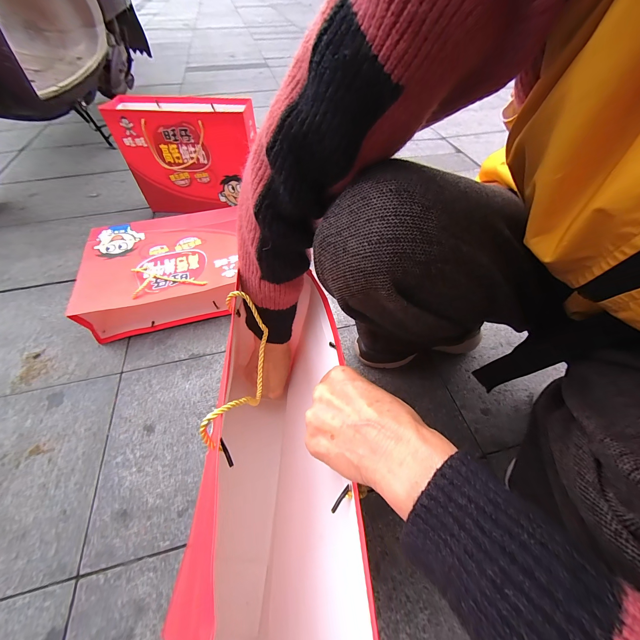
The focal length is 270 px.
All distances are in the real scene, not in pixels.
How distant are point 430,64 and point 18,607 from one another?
26.57 inches

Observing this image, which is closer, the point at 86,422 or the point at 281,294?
the point at 281,294

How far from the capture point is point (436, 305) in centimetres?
23.0

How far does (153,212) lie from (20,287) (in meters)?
0.379

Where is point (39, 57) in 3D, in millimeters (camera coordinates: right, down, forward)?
(-973, -909, 946)

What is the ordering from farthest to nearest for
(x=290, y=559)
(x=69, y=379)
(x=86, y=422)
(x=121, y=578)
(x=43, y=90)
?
1. (x=43, y=90)
2. (x=69, y=379)
3. (x=86, y=422)
4. (x=121, y=578)
5. (x=290, y=559)

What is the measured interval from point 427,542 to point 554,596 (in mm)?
52

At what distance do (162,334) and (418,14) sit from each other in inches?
24.47

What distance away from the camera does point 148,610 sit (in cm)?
33.3

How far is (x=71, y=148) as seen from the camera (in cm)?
111.1

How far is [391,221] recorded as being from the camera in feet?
0.598

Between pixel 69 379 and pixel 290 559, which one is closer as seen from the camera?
pixel 290 559

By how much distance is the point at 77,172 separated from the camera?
0.988 m

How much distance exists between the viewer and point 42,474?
0.420 metres

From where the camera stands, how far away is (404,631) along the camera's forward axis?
0.326 m

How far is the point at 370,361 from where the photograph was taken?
1.725 feet

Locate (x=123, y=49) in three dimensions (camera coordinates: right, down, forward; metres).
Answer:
(-0.930, -1.277, 1.292)

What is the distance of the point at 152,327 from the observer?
1.937 feet

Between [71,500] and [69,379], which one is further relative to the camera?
[69,379]

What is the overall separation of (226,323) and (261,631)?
474 mm

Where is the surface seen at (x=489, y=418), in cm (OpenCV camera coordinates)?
(29.6, 17.2, 47.9)

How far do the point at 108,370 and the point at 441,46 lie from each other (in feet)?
2.175

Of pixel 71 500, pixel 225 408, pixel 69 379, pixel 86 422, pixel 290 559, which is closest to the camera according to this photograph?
pixel 225 408
